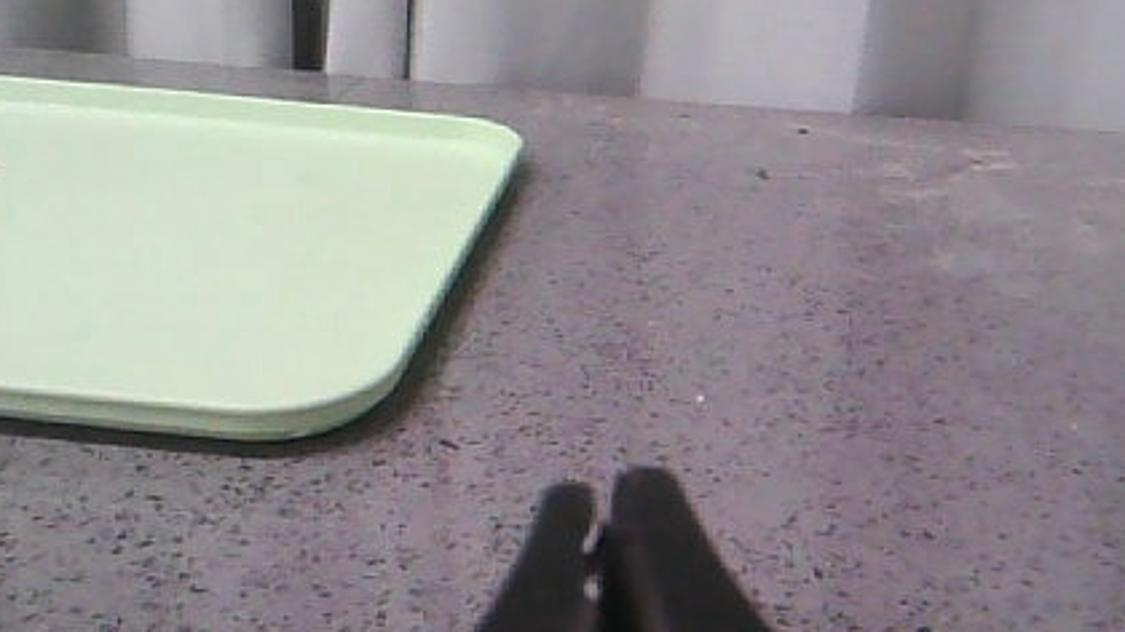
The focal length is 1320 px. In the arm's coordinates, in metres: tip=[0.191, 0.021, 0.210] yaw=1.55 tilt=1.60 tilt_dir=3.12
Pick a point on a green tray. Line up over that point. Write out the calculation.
Green tray: pixel (127, 258)
Going straight down, the gripper lands: below the image
Error right in the image ~ -0.158 m
Error up in the image ~ 0.306 m
Image right, in the arm's axes = (cos(yaw), sin(yaw)) = (cos(1.55), sin(1.55)) = (0.021, 1.000)
Image up, in the arm's axes = (-sin(yaw), cos(yaw)) = (-1.000, 0.021)
Move = error right * image right + error up * image up = -0.158 * (0.021, 1.000) + 0.306 * (-1.000, 0.021) = (-0.309, -0.152) m
Goal = tip + move = (0.191, 0.021) + (-0.309, -0.152) = (-0.118, -0.131) m
Length of the move = sqrt((-0.309)**2 + (-0.152)**2) = 0.344 m
Lined up before the move (within 0.02 m)? 0.344 >= 0.02, so no
